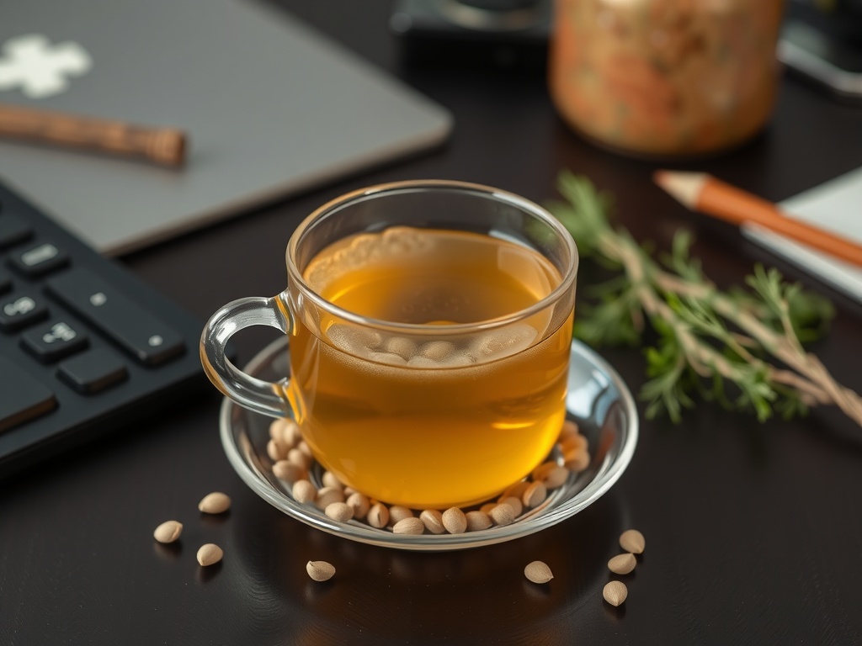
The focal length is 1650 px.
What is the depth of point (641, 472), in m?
0.53
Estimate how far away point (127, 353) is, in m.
0.55
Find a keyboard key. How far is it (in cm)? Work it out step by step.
Position in the image: (116, 316)
Edges: (55, 277), (177, 354)
Size in pixels = √((177 - 55)² + (354 - 277)²) = 144 px
Actual size ≈ 4.9 cm
Depth = focal length × actual size / size in pixels = 1650 × 4.9 / 144 = 56.1 cm
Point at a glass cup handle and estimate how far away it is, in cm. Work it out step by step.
Position in the image: (229, 371)
Edges: (242, 298), (249, 409)
Size in pixels = √((249 - 242)² + (409 - 298)²) = 111 px
Actual size ≈ 3.4 cm
Depth = focal length × actual size / size in pixels = 1650 × 3.4 / 111 = 50.5 cm
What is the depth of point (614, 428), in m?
0.53
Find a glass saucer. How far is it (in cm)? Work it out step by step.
Position in the image: (564, 501)
Edges: (232, 463), (636, 442)
Size in pixels = √((636 - 232)² + (463 - 442)²) = 405 px
Actual size ≈ 12.6 cm
Depth = focal length × actual size / size in pixels = 1650 × 12.6 / 405 = 51.3 cm
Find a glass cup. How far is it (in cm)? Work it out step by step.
Position in the image: (418, 340)
Edges: (226, 394), (573, 291)
Size in pixels = √((573 - 226)² + (394 - 291)²) = 362 px
Actual size ≈ 10.8 cm
Depth = focal length × actual size / size in pixels = 1650 × 10.8 / 362 = 49.2 cm
